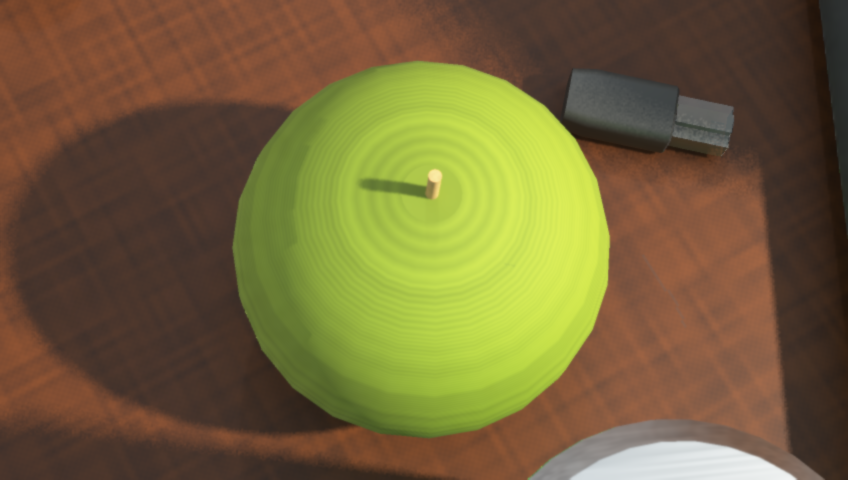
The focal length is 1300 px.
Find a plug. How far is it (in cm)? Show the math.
Position in the image: (643, 114)
Opposite edges: (564, 97), (731, 132)
Size in the image = √((731 - 564)² + (132 - 97)²) = 171 px
True size ≈ 4.4 cm
Depth = focal length · true size / size in the image = 1300 · 4.4 / 171 = 33.5 cm
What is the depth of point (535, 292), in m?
0.26
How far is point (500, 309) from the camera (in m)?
0.26
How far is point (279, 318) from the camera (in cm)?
26.5
